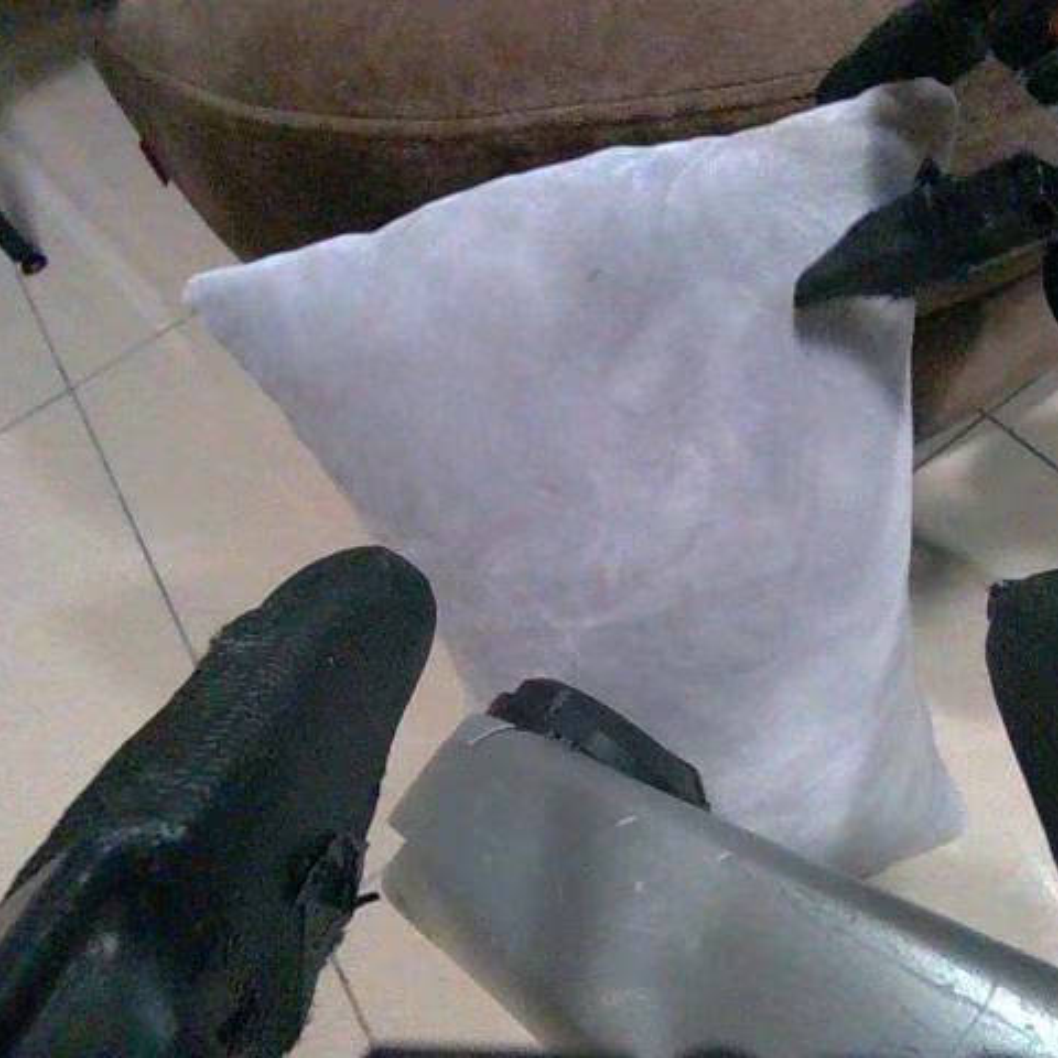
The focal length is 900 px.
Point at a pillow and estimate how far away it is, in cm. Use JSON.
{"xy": [567, 395], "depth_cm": 31.1}
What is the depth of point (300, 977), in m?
0.073
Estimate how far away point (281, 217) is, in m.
0.426
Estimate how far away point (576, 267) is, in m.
0.298
